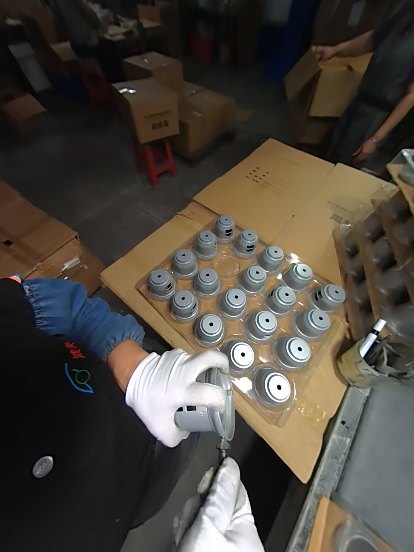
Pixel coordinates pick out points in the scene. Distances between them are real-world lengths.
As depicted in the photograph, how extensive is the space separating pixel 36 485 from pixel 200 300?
470 millimetres

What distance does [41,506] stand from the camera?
0.13m

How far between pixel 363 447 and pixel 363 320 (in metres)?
0.32

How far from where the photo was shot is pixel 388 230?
1.656 feet

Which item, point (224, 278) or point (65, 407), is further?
point (224, 278)

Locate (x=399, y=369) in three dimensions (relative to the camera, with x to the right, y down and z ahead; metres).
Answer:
(0.412, 0.200, 0.376)

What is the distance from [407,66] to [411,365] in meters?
1.49

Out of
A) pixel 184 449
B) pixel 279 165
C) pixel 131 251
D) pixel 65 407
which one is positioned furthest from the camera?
pixel 279 165

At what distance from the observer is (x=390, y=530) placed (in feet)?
1.16

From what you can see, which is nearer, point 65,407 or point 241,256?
point 65,407

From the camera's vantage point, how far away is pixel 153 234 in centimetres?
73.2

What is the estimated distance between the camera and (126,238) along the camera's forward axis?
6.089 feet

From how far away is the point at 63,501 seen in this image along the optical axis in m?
0.14

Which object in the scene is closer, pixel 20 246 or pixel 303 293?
pixel 303 293

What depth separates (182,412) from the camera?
0.734 feet

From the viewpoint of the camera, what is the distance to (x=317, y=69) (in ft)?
4.11

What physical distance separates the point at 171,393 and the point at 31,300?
22.4cm

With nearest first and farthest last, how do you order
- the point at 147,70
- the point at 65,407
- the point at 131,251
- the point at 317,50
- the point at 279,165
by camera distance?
the point at 65,407
the point at 131,251
the point at 279,165
the point at 317,50
the point at 147,70

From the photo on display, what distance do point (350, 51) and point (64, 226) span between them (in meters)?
2.07

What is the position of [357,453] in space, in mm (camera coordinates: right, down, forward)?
(356, 418, 415)

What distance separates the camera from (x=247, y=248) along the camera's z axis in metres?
0.62

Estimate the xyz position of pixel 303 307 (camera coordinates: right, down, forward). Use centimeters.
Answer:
(31.4, 10.2, 57.2)

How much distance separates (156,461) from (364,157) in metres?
1.79
